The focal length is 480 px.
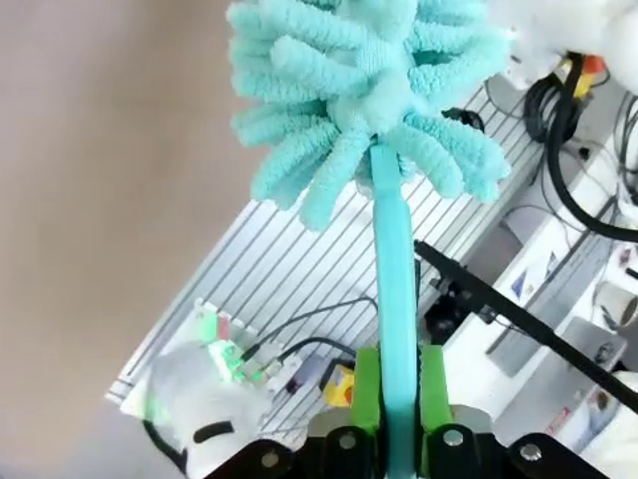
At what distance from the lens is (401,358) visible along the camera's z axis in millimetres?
119

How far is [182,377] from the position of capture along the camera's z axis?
0.704 meters

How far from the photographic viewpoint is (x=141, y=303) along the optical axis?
54.7 centimetres

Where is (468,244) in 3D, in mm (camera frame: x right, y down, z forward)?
(298, 10, 929)

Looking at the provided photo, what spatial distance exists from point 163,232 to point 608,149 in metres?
0.849

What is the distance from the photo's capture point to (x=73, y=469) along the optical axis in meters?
1.614

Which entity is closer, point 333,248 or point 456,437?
point 456,437

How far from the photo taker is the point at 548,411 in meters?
1.004

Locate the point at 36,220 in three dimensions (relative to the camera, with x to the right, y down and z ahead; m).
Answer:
(-0.305, -0.021, 0.458)

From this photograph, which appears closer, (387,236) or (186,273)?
(387,236)

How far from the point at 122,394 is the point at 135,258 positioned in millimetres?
351

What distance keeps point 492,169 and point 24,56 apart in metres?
0.457

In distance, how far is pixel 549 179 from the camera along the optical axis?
2.976ft

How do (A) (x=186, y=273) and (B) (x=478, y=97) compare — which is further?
(B) (x=478, y=97)

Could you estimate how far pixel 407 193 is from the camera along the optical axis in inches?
32.48

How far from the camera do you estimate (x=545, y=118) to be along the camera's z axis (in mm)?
874

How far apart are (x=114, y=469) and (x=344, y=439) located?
6.543ft
